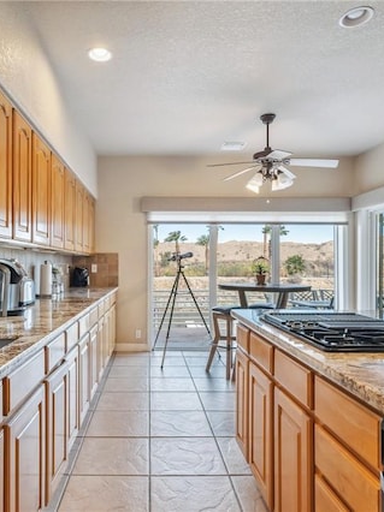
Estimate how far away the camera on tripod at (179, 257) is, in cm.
440.6
